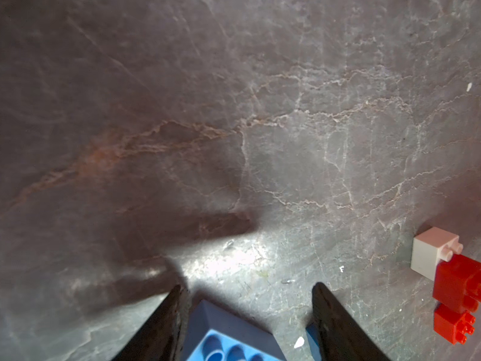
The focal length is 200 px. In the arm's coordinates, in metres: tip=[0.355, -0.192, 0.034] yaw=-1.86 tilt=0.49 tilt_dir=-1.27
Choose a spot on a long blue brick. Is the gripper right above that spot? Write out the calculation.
Long blue brick: pixel (228, 337)
Spot straight below the gripper: (234, 268)
Gap right in the image ≈ -0.009 m
Gap up in the image ≈ -0.022 m
Image right, in the arm's axes = (cos(yaw), sin(yaw)) = (cos(-1.86), sin(-1.86)) = (-0.285, -0.958)
Image up, in the arm's axes = (-sin(yaw), cos(yaw)) = (0.958, -0.285)
Move = gap right × image right + gap up × image up = -0.009 × (-0.285, -0.958) + (-0.022) × (0.958, -0.285) = (-0.019, 0.015) m
Target = tip + move = (0.355, -0.192) + (-0.019, 0.015) = (0.336, -0.177) m
Distance to move = √((-0.019)² + 0.015²) = 0.024 m
Lined up (within 0.02 m)? 0.024 ≥ 0.02, so no
